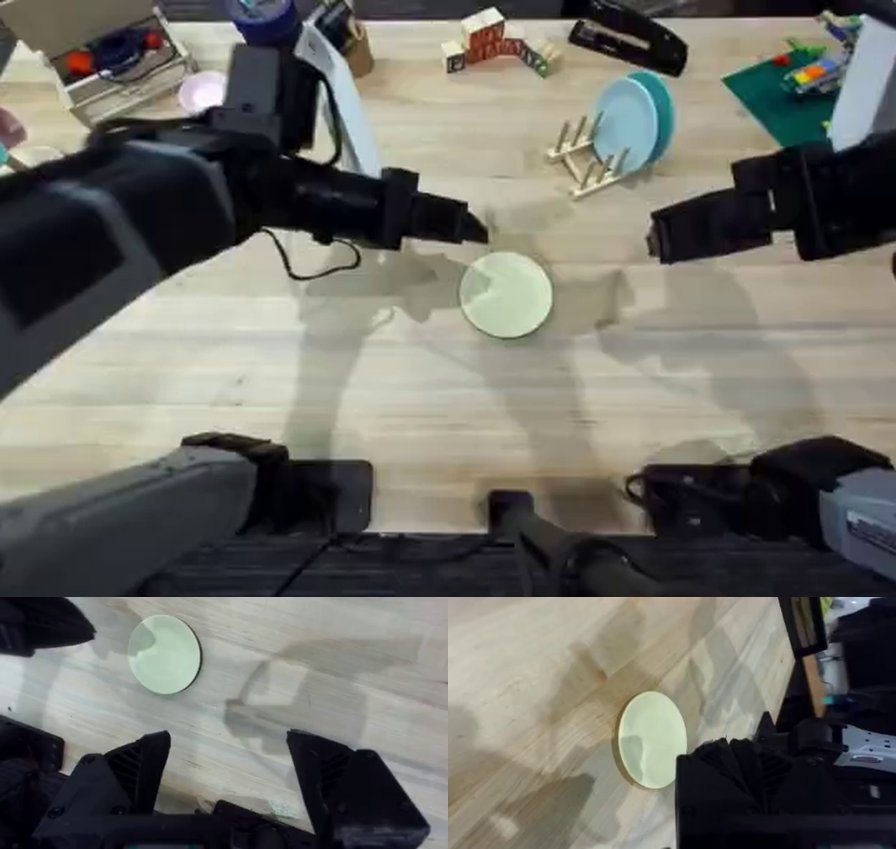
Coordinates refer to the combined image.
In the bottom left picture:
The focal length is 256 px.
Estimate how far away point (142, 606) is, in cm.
37.9
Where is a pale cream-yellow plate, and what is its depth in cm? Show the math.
Pixel: (166, 653)
Edge pixels: (164, 614), (164, 693)
Span in pixels = 693 - 614 = 79 px
Real span ≈ 11.6 cm
Distance from the camera = focal length * real span / span in pixels = 256 * 11.6 / 79 = 37.6 cm
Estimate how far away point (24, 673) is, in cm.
44.6
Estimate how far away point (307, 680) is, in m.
0.358
